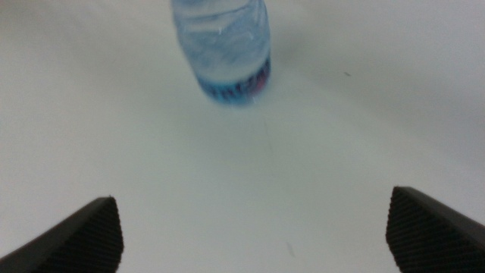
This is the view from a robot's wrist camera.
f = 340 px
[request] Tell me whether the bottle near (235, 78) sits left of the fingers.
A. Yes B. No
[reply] A. Yes
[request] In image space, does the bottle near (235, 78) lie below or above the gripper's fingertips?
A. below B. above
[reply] B. above
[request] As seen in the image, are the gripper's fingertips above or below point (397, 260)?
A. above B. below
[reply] A. above
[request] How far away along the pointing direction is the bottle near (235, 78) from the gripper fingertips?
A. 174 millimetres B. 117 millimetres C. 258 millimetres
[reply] A. 174 millimetres
